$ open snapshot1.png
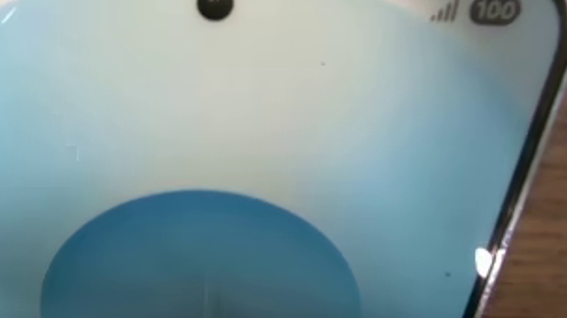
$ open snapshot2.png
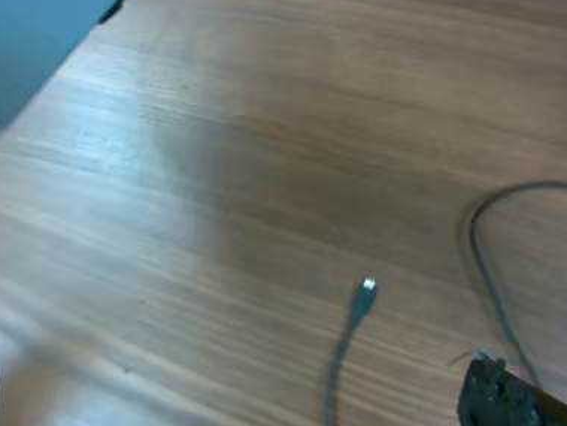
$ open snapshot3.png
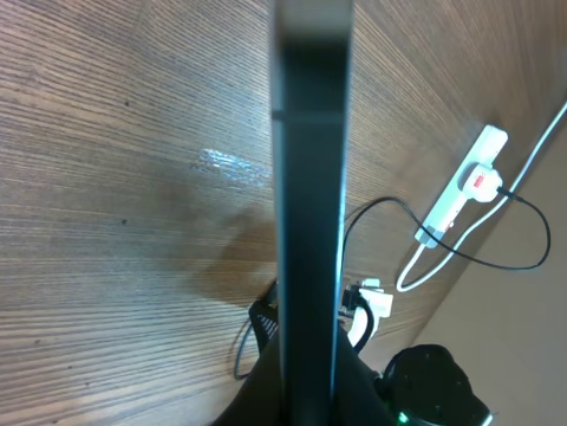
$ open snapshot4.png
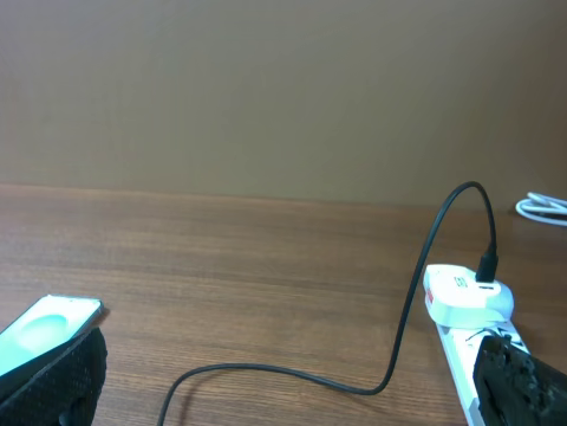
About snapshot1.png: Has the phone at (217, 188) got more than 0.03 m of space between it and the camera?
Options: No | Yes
Yes

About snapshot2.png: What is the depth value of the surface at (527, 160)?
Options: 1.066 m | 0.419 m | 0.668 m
0.419 m

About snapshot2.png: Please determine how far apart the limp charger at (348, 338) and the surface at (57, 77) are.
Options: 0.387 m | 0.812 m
0.387 m

